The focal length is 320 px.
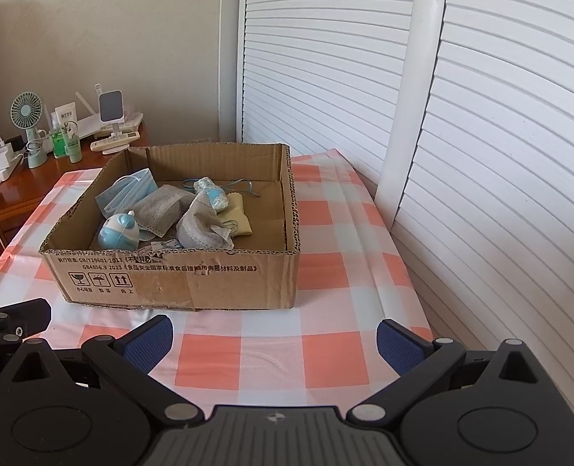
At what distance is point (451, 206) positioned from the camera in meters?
0.358

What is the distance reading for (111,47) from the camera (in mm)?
734

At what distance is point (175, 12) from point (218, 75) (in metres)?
0.273

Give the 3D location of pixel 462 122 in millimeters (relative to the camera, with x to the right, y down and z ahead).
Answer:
(201, -128, 309)

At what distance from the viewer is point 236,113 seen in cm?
104.9

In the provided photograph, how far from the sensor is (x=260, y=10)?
0.719 metres

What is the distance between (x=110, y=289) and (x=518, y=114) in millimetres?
437

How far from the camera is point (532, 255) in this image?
0.863 ft

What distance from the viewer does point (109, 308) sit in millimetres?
283

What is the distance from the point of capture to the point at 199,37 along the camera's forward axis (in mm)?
850

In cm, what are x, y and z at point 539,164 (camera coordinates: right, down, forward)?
(24.9, -7.0, 23.6)

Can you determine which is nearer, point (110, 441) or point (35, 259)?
point (110, 441)

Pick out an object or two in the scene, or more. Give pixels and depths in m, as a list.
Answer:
- blue face mask [127,195]: 0.343 m
- yellow cloth [238,221]: 0.364 m
- open cardboard box [184,278]: 0.261 m

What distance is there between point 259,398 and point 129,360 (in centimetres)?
16.0

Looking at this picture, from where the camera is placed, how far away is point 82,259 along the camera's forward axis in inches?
9.39

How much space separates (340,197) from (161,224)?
0.258 meters

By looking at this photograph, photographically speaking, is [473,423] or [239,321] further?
[239,321]

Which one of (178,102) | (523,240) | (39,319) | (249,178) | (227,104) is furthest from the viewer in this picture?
(227,104)
